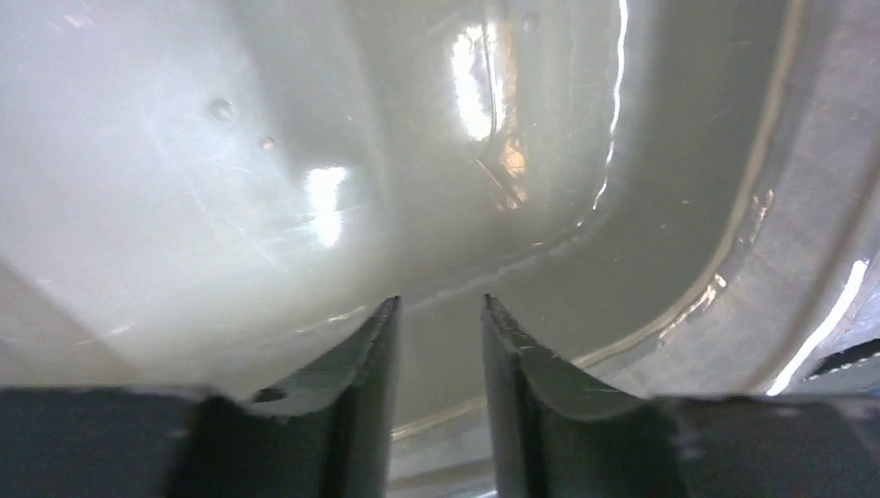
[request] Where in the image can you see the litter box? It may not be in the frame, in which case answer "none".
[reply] 259,157
